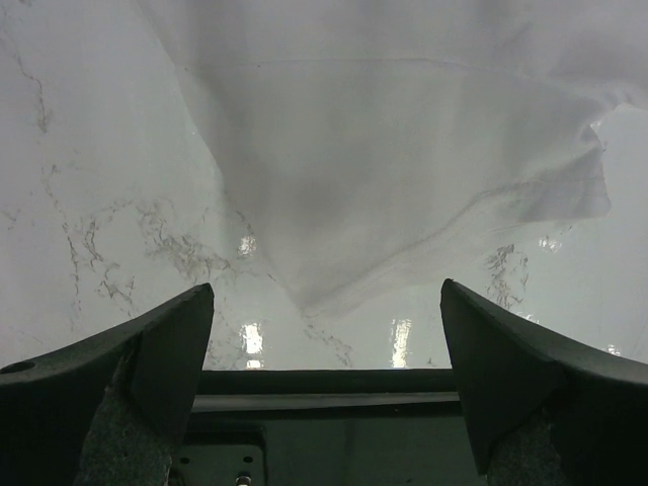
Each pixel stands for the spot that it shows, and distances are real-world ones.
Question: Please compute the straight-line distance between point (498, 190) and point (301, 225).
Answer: roughly 9.7cm

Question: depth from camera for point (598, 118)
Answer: roughly 17.7cm

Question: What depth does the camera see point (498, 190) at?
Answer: roughly 19.0cm

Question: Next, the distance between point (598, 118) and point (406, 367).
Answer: roughly 16.2cm

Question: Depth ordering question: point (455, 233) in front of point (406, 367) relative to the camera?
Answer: yes

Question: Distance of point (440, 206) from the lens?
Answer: roughly 19.2cm

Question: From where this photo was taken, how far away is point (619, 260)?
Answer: roughly 21.1cm

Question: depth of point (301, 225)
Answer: roughly 19.4cm

